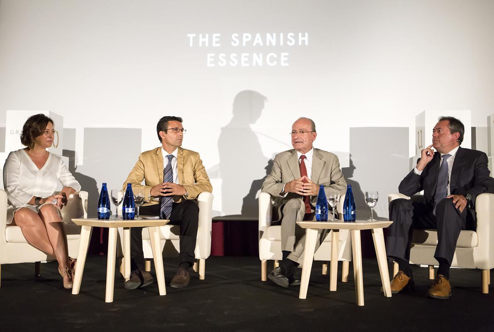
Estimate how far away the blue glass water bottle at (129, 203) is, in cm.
274.4
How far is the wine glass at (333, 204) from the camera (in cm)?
277.3
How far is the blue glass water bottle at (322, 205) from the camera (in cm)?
284.8
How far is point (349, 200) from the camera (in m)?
2.713
